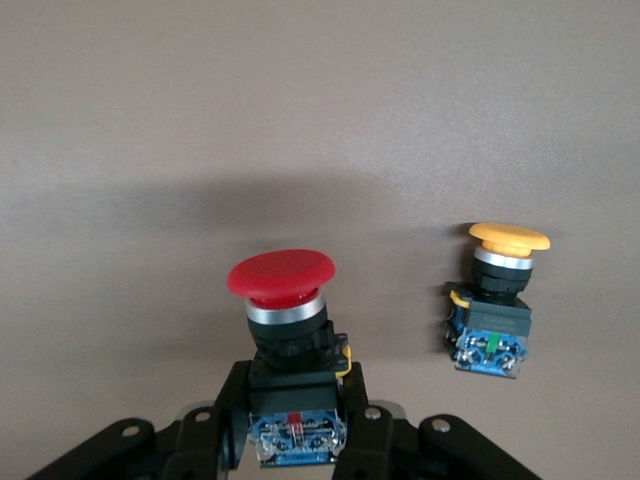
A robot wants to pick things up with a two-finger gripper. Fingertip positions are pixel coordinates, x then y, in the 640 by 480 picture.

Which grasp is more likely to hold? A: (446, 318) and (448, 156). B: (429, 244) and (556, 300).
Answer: B

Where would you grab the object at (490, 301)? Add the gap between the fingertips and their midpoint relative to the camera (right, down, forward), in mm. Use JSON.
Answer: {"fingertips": [[429, 287], [535, 299]], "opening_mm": 59, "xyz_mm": [89, 29, 215]}

